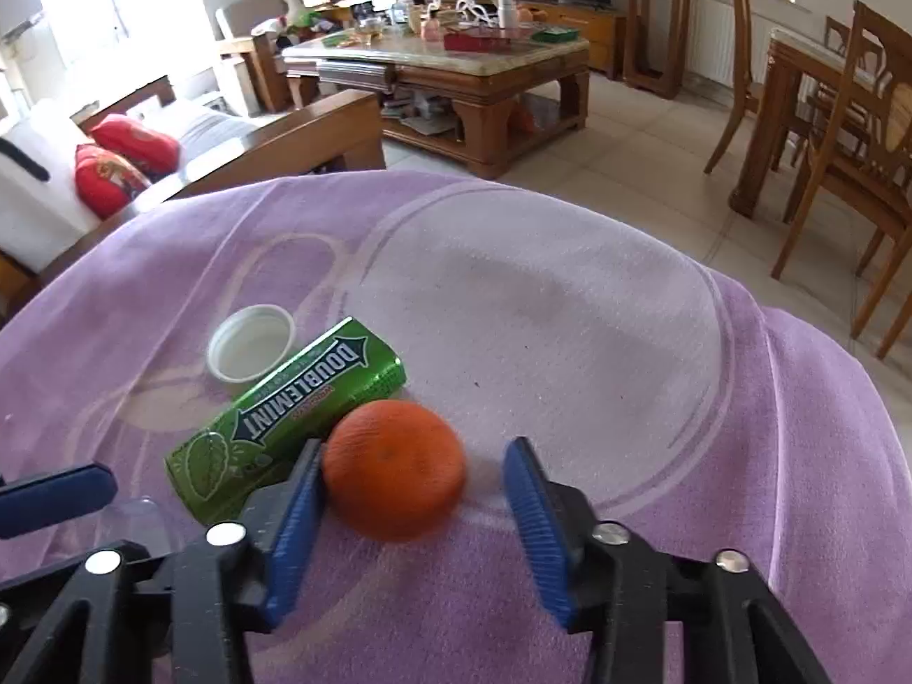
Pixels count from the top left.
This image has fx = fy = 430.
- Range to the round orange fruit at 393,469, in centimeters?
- That's 10.2 cm.
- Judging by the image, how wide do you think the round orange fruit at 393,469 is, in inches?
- That'd be about 1.4 in.
